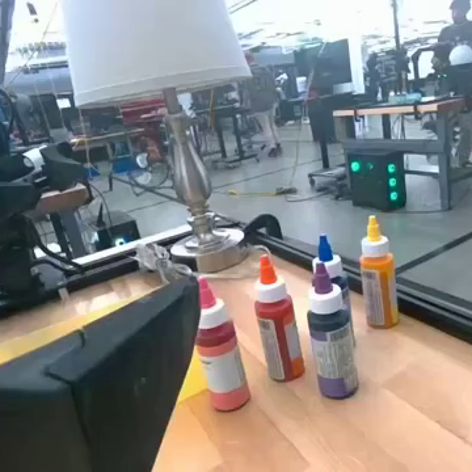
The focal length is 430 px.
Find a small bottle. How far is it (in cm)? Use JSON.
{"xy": [218, 349], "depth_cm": 34.7}
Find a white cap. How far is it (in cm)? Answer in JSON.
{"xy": [375, 248], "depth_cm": 42.8}
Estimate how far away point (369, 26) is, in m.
4.477
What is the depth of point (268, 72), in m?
5.096
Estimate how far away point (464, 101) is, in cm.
344.1
